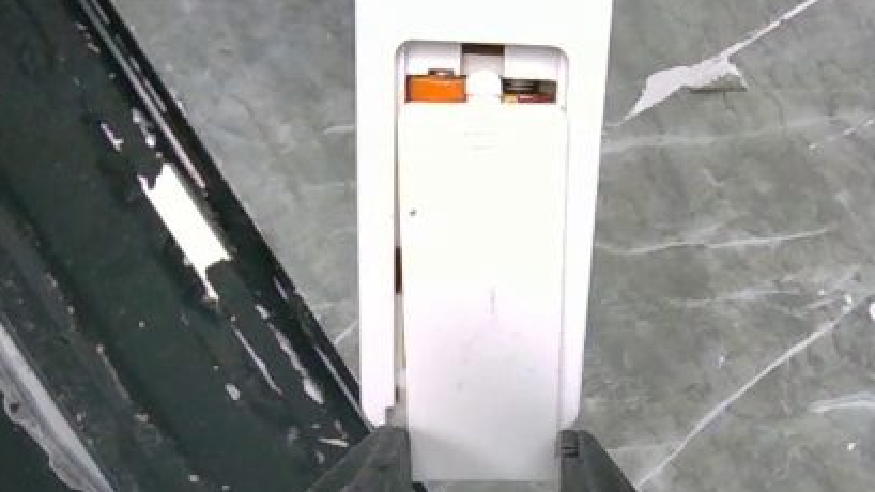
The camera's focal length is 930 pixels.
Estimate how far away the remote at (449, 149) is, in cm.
13.5
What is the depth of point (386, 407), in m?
0.149
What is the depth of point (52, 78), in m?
0.246
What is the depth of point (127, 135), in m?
0.248
